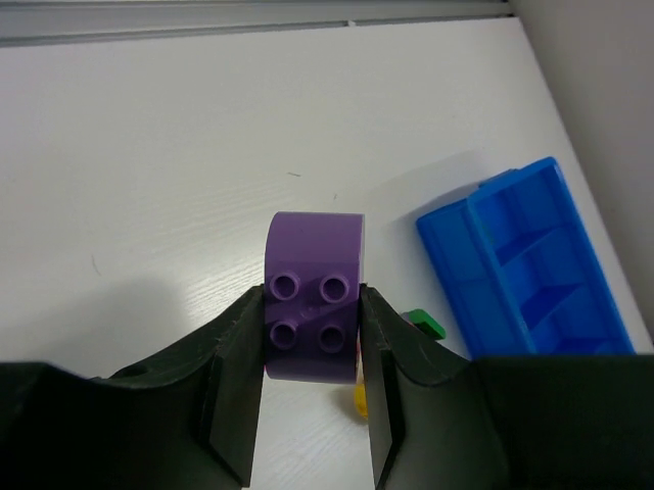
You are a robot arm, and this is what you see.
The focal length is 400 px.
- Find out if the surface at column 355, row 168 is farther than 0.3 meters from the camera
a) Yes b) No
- a)
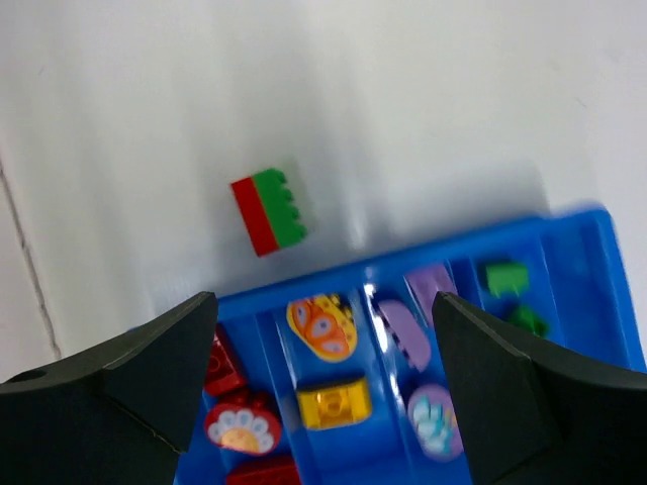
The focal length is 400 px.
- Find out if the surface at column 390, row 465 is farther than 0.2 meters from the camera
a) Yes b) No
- a)
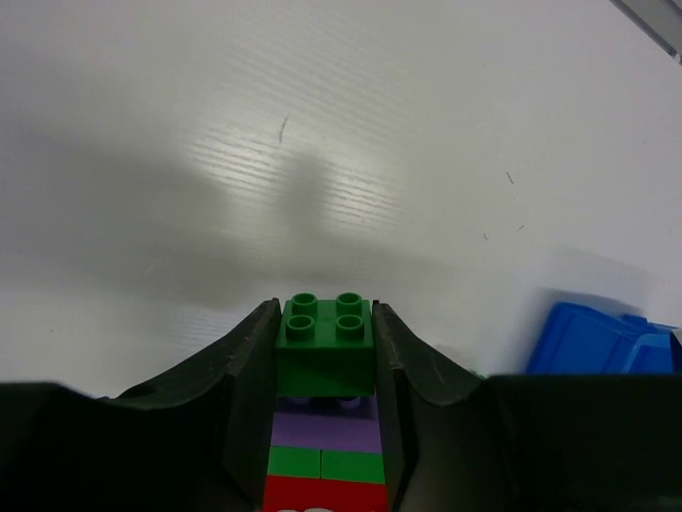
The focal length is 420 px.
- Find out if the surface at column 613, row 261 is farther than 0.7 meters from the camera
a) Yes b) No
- b)
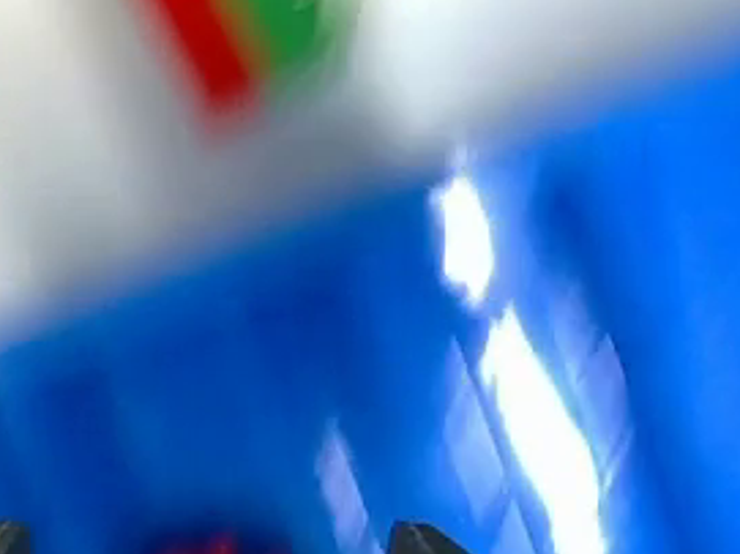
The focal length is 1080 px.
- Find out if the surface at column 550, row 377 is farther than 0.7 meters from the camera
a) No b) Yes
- a)
